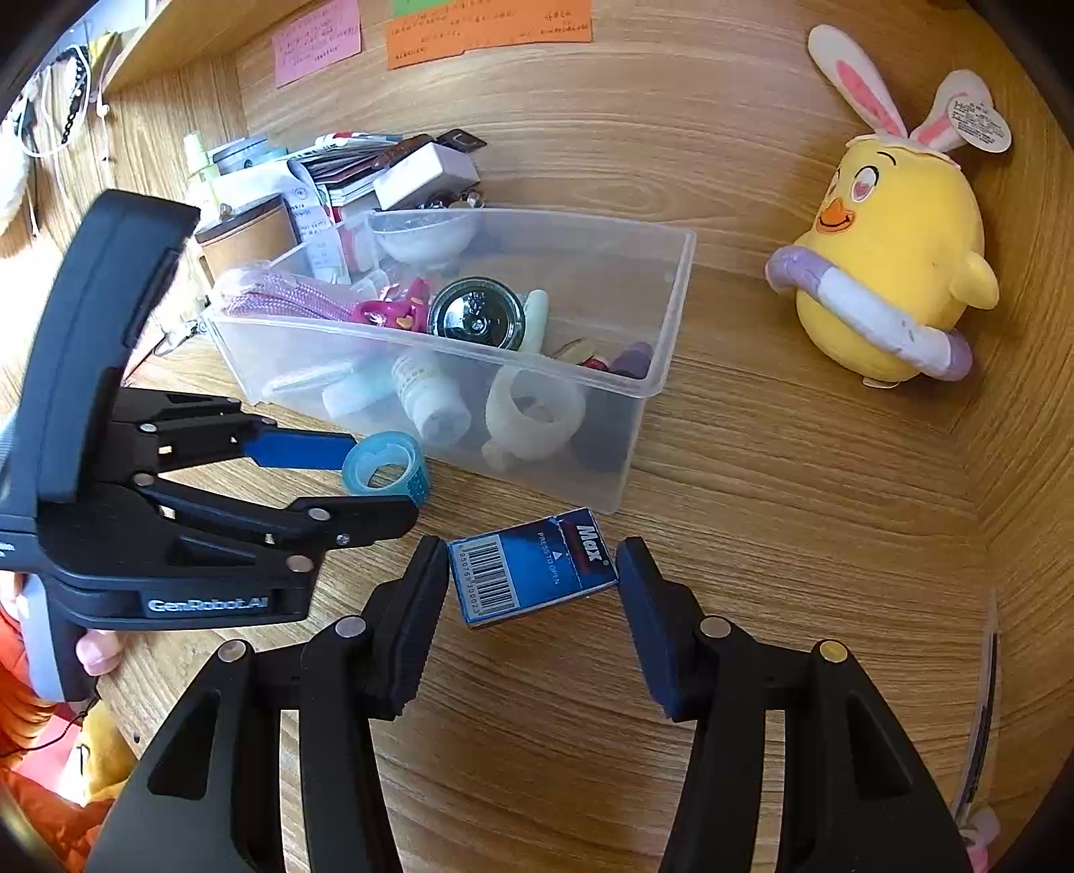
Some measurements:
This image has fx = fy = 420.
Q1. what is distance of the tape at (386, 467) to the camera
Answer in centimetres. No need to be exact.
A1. 20

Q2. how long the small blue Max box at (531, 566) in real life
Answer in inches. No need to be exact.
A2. 2

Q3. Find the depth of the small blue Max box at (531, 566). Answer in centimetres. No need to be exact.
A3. 12

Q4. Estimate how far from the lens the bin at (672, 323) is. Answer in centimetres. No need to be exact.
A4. 13

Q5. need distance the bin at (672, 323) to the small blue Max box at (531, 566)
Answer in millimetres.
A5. 93

